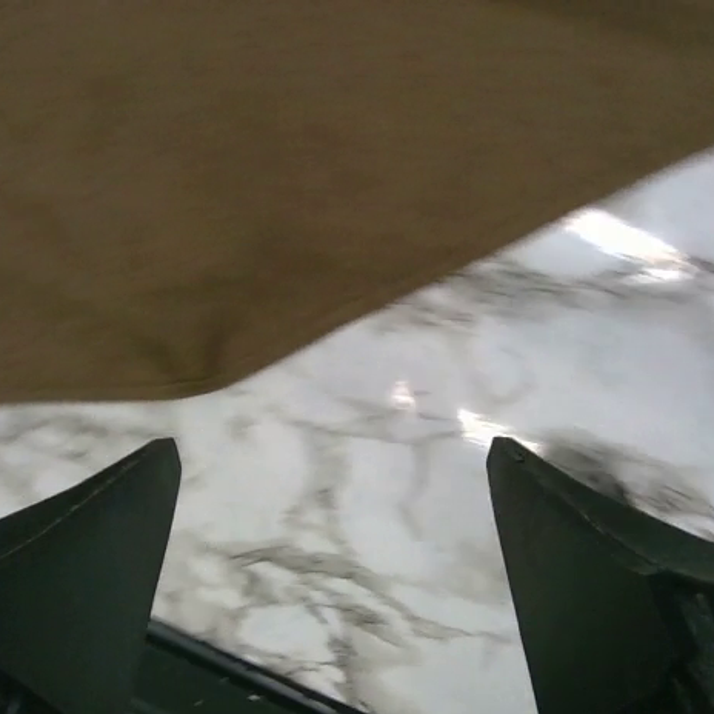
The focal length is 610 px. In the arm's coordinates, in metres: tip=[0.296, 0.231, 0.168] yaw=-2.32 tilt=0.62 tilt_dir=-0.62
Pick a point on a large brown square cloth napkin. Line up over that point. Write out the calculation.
Large brown square cloth napkin: at (139, 196)
Spot straight below the gripper: (373, 333)
Gap right in the picture ≈ -0.113 m
Gap up in the picture ≈ 0.067 m
Picture right, in the arm's axes = (cos(yaw), sin(yaw)) = (cos(-2.32), sin(-2.32)) = (-0.681, -0.732)
Picture up, in the arm's axes = (-sin(yaw), cos(yaw)) = (0.732, -0.681)
Move = gap right · picture right + gap up · picture up = -0.113 · (-0.681, -0.732) + 0.067 · (0.732, -0.681) = (0.126, 0.037) m
Goal = tip + move = (0.296, 0.231) + (0.126, 0.037) = (0.422, 0.268) m
Distance to move = √(0.126² + 0.037²) = 0.131 m
Lined up already (within 0.02 m)? 0.131 ≥ 0.02, so no
